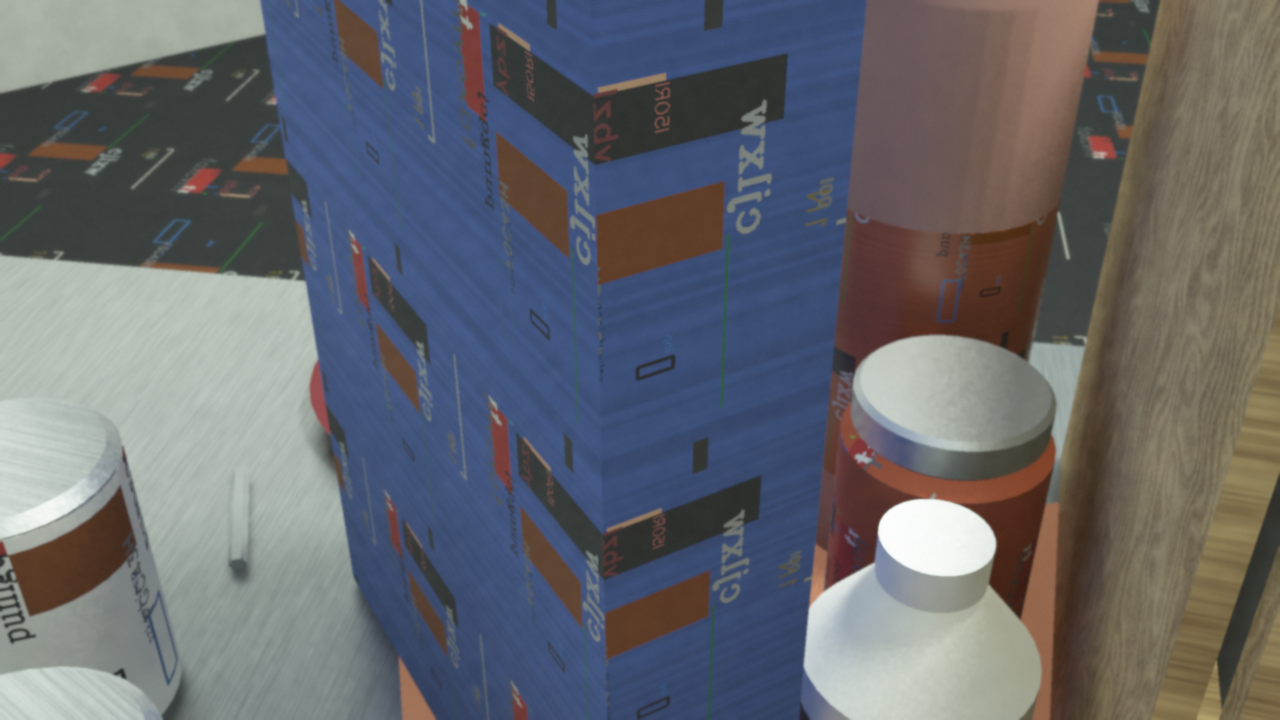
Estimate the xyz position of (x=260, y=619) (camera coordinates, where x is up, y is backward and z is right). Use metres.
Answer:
(-0.101, -0.519, -0.147)

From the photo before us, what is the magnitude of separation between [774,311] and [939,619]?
4.66 inches

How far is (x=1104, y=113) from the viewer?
8.176 ft

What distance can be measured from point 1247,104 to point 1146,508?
10.3 cm

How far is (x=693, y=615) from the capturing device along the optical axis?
0.31m

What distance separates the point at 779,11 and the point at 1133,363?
0.21 metres

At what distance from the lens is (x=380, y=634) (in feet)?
1.68

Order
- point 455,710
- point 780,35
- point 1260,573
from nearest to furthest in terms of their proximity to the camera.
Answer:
1. point 780,35
2. point 1260,573
3. point 455,710

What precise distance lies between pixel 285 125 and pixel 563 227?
201 mm

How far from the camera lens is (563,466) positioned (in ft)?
0.94

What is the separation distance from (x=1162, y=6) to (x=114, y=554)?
0.41 m

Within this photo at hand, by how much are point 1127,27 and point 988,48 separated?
271.1cm

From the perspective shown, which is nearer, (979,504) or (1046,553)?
(979,504)

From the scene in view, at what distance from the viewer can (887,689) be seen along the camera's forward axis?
34.8 cm

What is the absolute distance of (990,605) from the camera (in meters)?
0.35

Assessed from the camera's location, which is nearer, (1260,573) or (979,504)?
(1260,573)

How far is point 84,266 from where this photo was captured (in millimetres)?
750

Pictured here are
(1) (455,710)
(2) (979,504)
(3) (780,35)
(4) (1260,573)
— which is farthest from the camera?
(1) (455,710)

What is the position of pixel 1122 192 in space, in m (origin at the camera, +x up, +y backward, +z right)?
(0.064, -0.511, 0.185)

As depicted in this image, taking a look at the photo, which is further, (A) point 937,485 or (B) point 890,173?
(B) point 890,173

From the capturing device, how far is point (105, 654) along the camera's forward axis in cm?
44.0

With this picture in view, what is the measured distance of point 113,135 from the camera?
2414 millimetres

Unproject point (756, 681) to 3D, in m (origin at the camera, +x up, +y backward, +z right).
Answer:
(-0.080, -0.333, 0.029)
